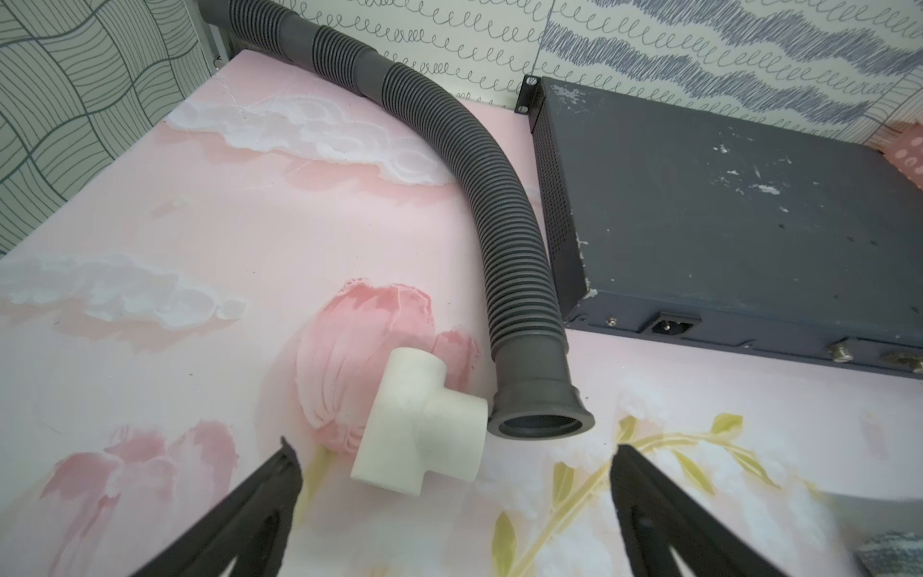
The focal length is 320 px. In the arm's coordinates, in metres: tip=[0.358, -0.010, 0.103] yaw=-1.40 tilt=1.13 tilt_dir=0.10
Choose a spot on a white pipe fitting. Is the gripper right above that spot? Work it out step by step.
White pipe fitting: pixel (424, 433)
Spot straight below the gripper: (429, 502)
Error right in the picture ≈ -0.006 m
Error up in the picture ≈ 0.022 m
Picture right, in the arm's axes = (cos(yaw), sin(yaw)) = (cos(-1.40), sin(-1.40)) = (0.170, -0.985)
Picture up, in the arm's axes = (-sin(yaw), cos(yaw)) = (0.985, 0.170)
Move = error right × picture right + error up × picture up = -0.006 × (0.170, -0.985) + 0.022 × (0.985, 0.170) = (0.021, 0.010) m
Target = tip + move = (0.358, -0.010) + (0.021, 0.010) = (0.379, 0.000) m
Length of the move = √(0.021² + 0.010²) = 0.023 m
Lined up (within 0.02 m)? 0.023 ≥ 0.02, so no
